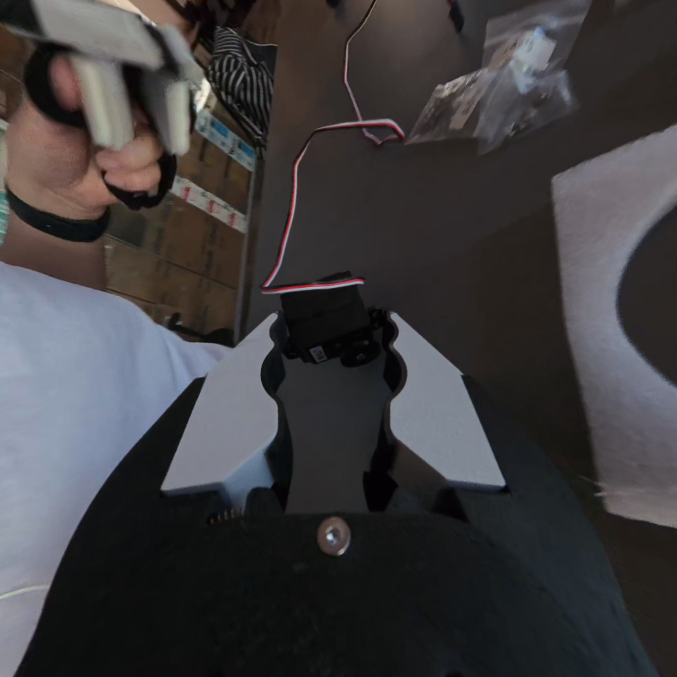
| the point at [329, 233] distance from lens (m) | 0.224 |
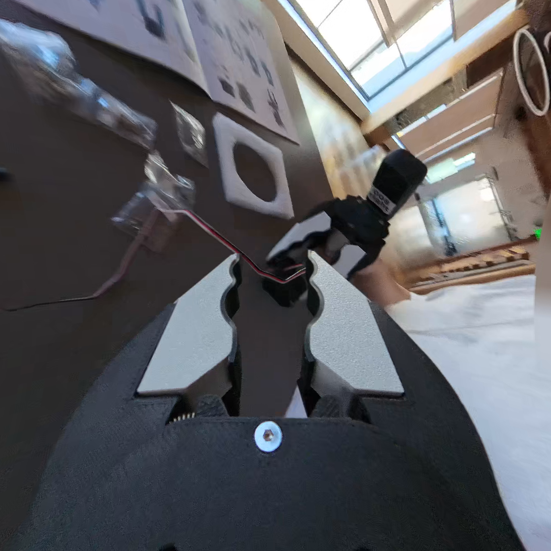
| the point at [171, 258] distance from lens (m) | 0.208 |
